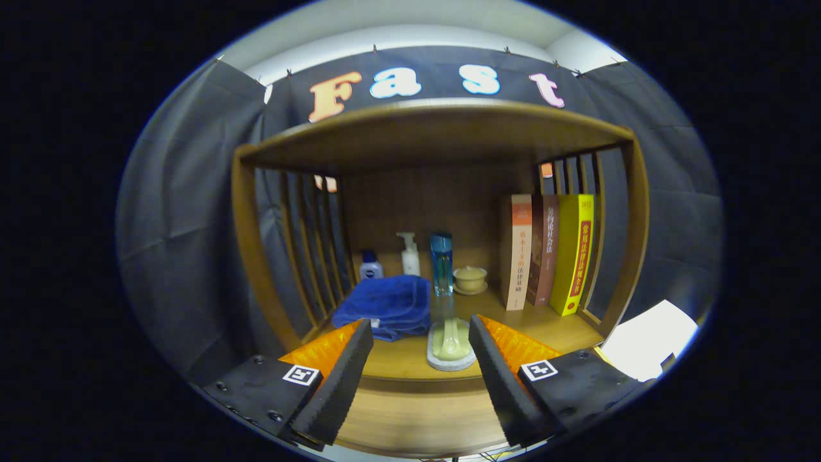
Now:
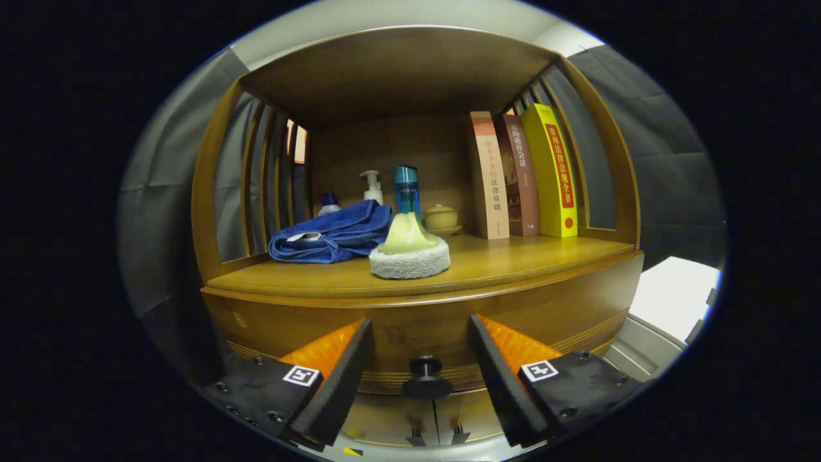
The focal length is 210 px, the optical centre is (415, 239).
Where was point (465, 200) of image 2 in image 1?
[492, 257]
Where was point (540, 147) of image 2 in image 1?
[569, 241]
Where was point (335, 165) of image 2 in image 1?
[370, 219]
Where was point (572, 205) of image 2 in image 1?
[578, 293]
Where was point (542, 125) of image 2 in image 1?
[579, 221]
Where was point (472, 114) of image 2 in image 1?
[513, 197]
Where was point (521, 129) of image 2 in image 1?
[556, 214]
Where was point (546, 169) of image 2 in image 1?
[567, 261]
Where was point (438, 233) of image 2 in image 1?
[466, 293]
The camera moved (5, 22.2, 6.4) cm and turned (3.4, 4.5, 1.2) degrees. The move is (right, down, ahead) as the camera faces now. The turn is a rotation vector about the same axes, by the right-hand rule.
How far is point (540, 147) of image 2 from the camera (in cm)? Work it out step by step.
Same point in image 1: (569, 241)
Lens distortion: too large to triangulate
Depth: about 32.0 cm
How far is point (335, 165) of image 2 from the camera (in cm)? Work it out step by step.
Same point in image 1: (370, 219)
Lens distortion: too large to triangulate
Depth: about 56.1 cm
